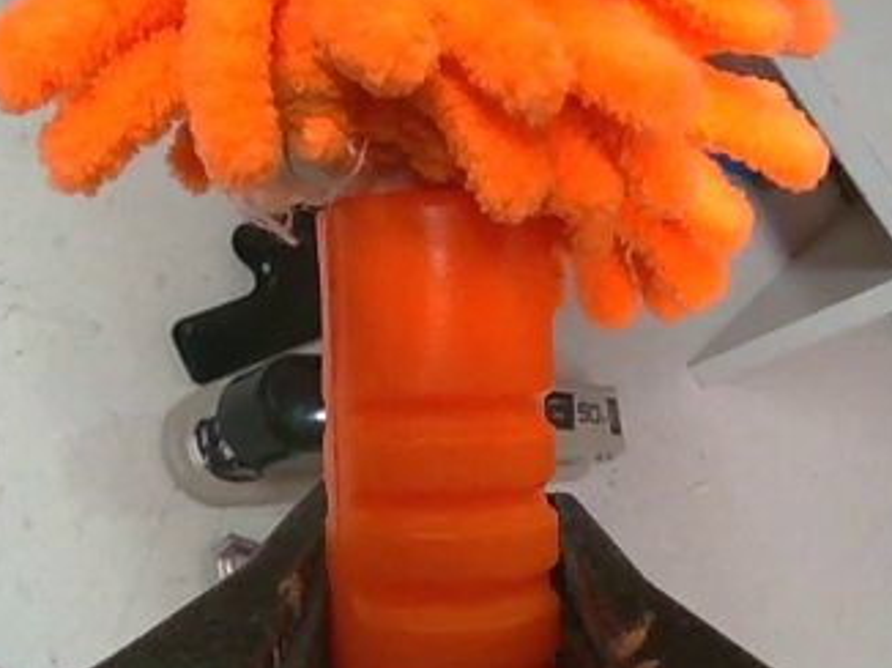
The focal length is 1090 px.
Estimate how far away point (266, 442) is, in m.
0.290
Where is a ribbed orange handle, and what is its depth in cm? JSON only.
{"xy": [441, 297], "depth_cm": 10.2}
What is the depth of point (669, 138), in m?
0.097
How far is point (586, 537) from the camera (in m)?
0.122
